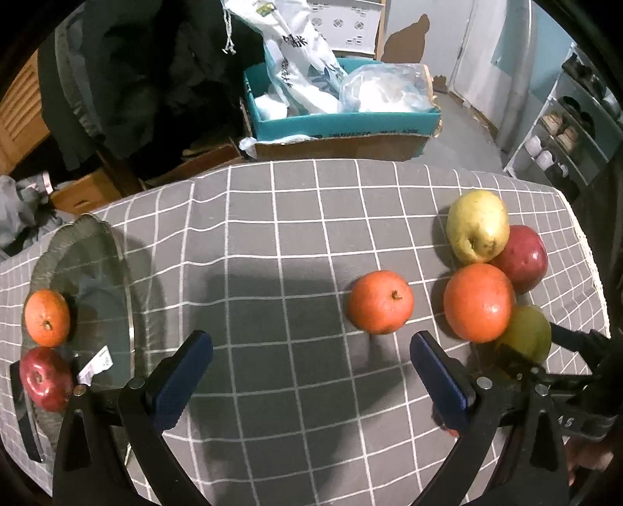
> What's the z-distance of the surface at (353, 68) from the camera? Roughly is fine.
18 inches
> Along the viewing direction, how far away is the surface at (224, 234)? Roughly is fine.
7 inches
> Give an estimate of the distance between the surface at (353, 68) and the surface at (224, 234). Roughly is fine.
22 inches
> Range to the surface at (245, 214)? Roughly is fine.
8 inches
> How far apart, point to point, are the surface at (493, 278) and the surface at (245, 214)? Roughly is fine.
8 inches
> Find the distance between the surface at (397, 320) and the camera. Roughly is fine.
6 inches
